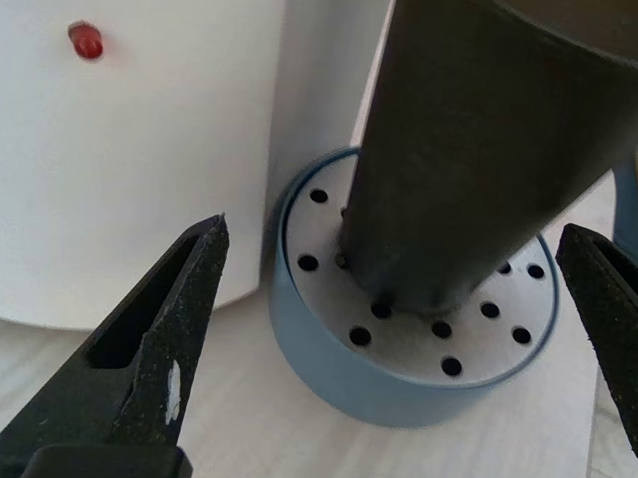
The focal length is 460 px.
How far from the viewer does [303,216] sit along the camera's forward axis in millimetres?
204

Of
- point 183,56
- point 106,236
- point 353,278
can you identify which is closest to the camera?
point 183,56

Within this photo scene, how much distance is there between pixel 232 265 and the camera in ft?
0.618

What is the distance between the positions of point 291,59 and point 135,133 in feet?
0.153

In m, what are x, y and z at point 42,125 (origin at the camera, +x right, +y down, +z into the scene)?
(-0.066, -0.027, 0.116)

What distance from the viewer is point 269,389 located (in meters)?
0.206

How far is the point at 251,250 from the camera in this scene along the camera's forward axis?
7.42 inches

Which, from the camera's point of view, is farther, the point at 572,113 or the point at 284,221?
the point at 284,221

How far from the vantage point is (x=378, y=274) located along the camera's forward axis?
0.170 meters

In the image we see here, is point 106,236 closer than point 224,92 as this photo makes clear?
No

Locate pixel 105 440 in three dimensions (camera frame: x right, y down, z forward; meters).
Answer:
(-0.030, 0.029, 0.067)

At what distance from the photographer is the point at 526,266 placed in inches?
8.08

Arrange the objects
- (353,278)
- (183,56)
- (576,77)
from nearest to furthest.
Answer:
(576,77) < (183,56) < (353,278)

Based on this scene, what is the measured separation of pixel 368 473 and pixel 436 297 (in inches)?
3.19

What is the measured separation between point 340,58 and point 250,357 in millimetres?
134

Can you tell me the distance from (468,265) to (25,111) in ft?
0.421

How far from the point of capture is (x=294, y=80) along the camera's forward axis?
5.55 inches

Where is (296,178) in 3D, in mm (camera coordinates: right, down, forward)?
(-9, -26, 199)

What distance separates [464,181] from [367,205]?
0.043 m

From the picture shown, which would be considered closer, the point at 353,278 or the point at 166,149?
the point at 166,149

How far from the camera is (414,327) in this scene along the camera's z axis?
17.8cm

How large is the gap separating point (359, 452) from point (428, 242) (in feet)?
0.343

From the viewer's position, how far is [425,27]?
10.2cm
